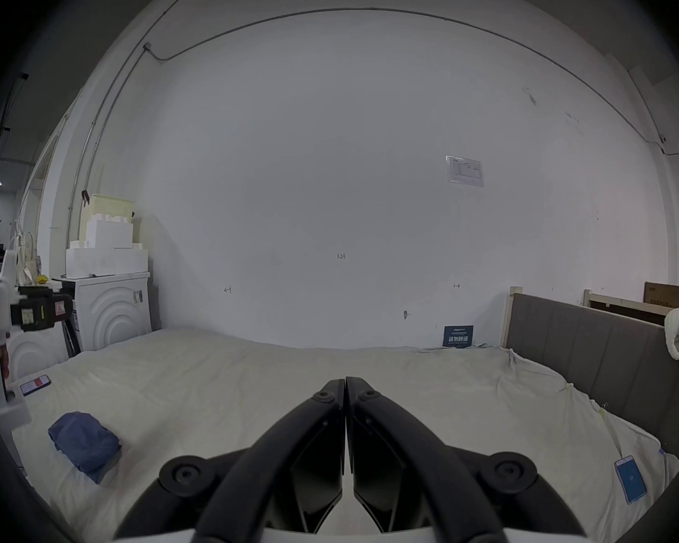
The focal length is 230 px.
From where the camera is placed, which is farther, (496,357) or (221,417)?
(496,357)

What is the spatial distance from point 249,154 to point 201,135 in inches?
18.91

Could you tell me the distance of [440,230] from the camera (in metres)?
1.071

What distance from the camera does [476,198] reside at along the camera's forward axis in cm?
104.4

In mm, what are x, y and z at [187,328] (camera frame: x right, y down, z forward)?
(-936, 334, 1164)

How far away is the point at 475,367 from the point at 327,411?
0.950 m

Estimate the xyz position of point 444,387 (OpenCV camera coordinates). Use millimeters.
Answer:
(354, 393, 650)

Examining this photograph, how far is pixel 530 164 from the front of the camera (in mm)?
988

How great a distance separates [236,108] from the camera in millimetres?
1141

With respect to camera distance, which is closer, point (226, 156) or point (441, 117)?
point (441, 117)

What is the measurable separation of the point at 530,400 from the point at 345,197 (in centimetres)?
115.9

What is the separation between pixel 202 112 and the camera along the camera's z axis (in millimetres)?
1167

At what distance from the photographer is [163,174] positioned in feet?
3.980

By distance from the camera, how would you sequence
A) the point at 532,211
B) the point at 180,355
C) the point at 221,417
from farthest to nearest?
1. the point at 532,211
2. the point at 180,355
3. the point at 221,417

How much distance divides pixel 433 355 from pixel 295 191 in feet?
3.475

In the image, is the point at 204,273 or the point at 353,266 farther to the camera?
the point at 204,273

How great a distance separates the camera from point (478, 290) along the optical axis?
1059mm

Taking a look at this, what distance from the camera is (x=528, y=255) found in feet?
3.341

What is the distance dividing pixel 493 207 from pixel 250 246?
134.9cm

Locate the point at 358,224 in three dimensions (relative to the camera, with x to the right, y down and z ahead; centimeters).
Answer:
(9.5, -23.4, 110.7)

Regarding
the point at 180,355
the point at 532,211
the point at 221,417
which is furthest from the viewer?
the point at 532,211

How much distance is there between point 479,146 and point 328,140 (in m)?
0.872

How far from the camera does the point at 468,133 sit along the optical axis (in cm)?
103.0
